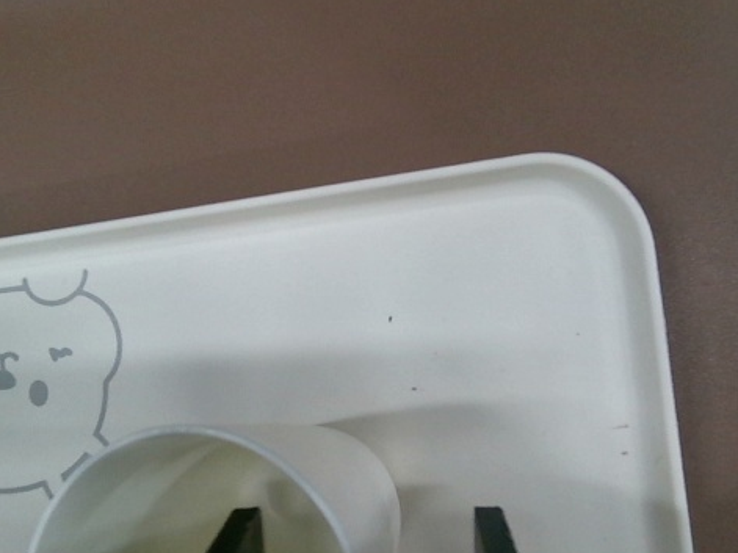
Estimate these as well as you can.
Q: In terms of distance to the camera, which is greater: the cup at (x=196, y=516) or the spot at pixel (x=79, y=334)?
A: The more distant is the spot at pixel (x=79, y=334).
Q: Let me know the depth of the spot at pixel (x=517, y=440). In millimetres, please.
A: Around 186 millimetres.
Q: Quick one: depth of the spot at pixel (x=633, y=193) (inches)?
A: I'd say 7.5 inches.
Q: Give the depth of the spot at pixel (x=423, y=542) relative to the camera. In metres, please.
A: It's roughly 0.190 metres from the lens.
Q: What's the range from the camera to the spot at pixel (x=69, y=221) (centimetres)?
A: 24.1 centimetres or so.
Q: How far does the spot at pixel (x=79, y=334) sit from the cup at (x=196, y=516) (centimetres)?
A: It comes to 9.3 centimetres.
